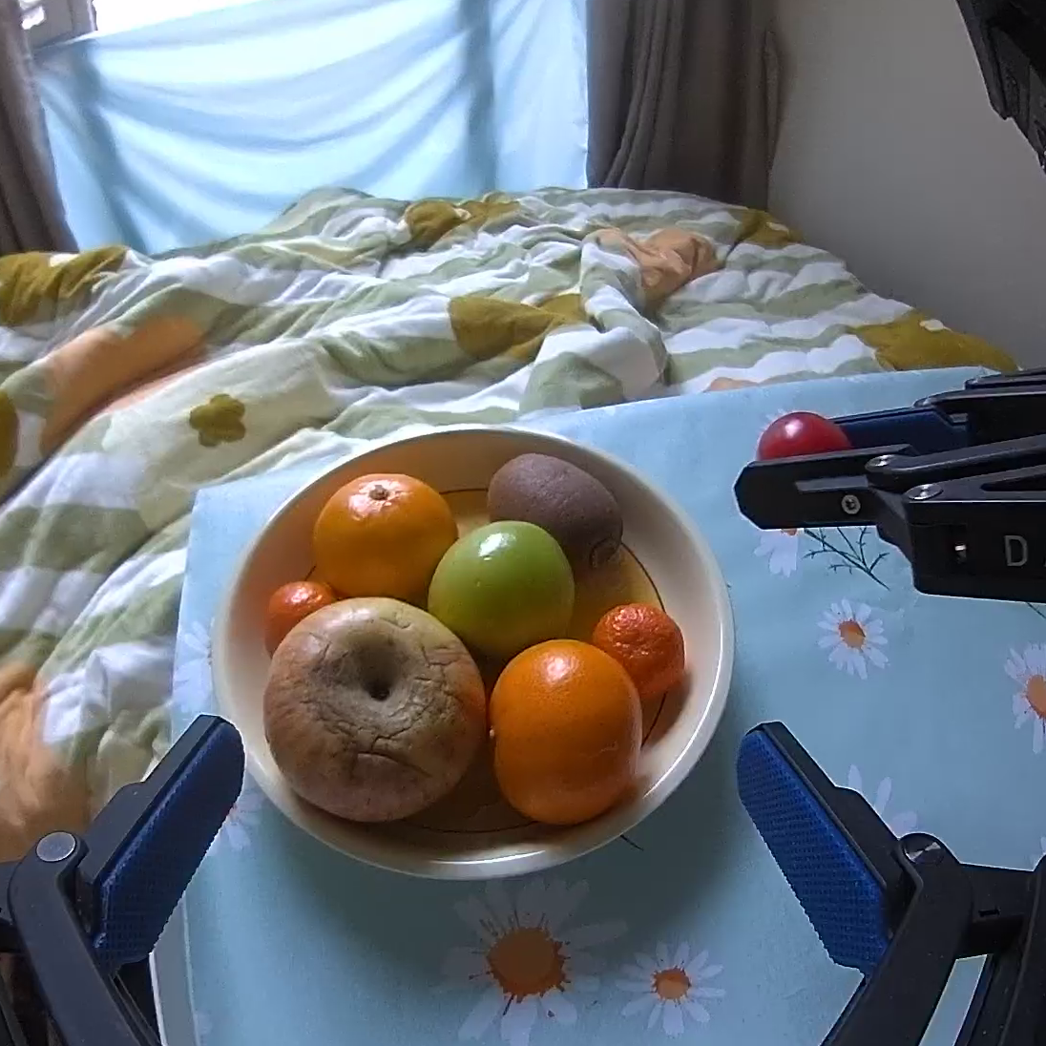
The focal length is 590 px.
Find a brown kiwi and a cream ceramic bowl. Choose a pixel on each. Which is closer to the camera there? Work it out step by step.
Brown kiwi: at (553, 493), depth: about 24.0 cm
Cream ceramic bowl: at (473, 834), depth: about 18.4 cm
Depths: 18.4 < 24.0
Closer: cream ceramic bowl
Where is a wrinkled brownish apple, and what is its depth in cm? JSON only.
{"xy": [372, 692], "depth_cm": 17.0}
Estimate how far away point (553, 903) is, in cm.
17.9
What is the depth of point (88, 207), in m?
0.985
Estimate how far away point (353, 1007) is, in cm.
15.4
